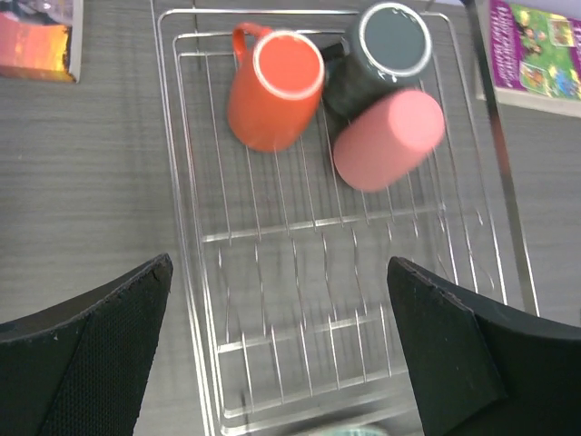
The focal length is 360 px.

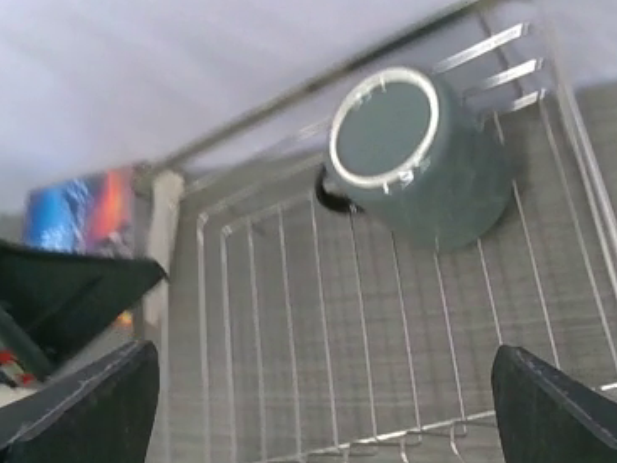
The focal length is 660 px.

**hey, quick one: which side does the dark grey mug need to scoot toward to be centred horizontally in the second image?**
left

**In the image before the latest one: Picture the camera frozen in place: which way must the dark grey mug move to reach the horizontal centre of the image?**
left

